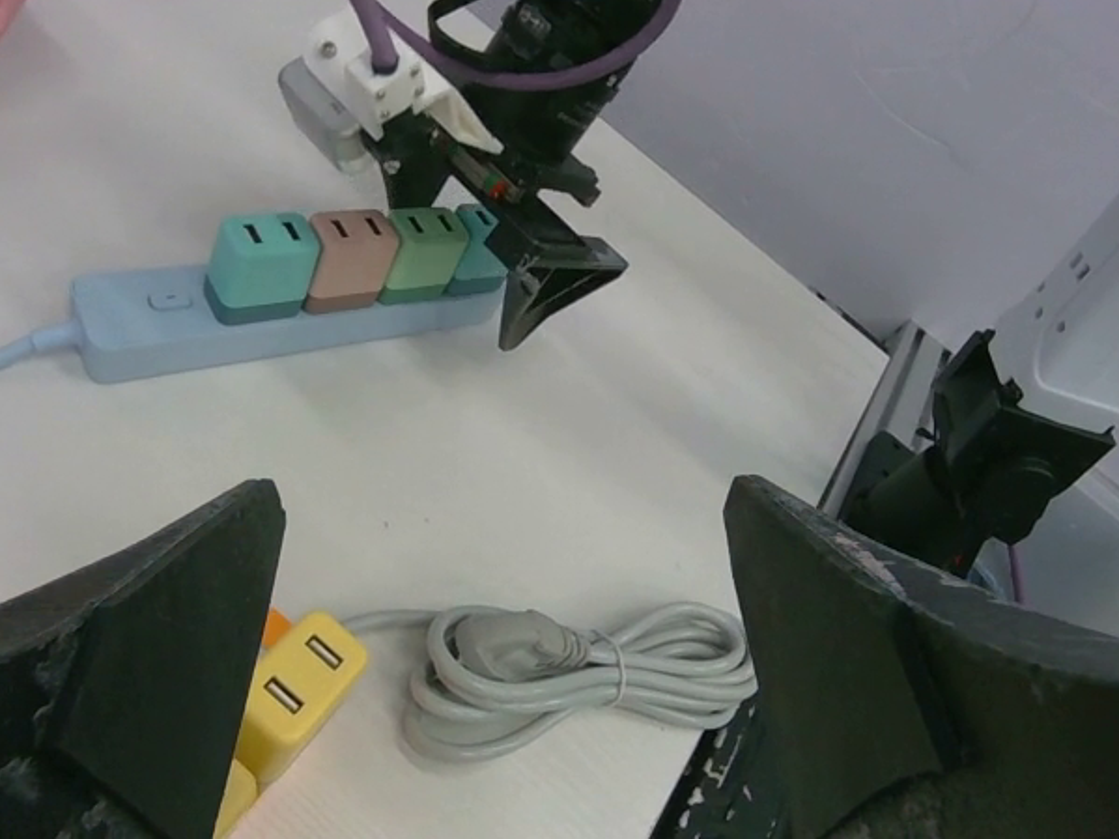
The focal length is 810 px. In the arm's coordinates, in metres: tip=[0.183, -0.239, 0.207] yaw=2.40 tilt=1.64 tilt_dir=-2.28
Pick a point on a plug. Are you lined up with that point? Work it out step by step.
Plug: at (311, 666)
Spot straight below the gripper: (284, 806)
Gap right in the picture ≈ -0.011 m, after correcting for the viewing angle (in raw pixels, the point is right of the landing spot)
Gap up in the picture ≈ 0.017 m
Picture right, in the arm's axes = (cos(yaw), sin(yaw)) = (cos(2.40), sin(2.40)) = (-0.737, 0.675)
Picture up, in the arm's axes = (-sin(yaw), cos(yaw)) = (-0.675, -0.737)
Move = gap right × picture right + gap up × picture up = -0.011 × (-0.737, 0.675) + 0.017 × (-0.675, -0.737) = (-0.003, -0.020) m
Target = tip + move = (0.183, -0.239) + (-0.003, -0.020) = (0.180, -0.259) m
Length of the move = √((-0.003)² + (-0.020)²) = 0.02022 m
Lined up (within 0.02 m)? 0.02022 ≥ 0.02, so no
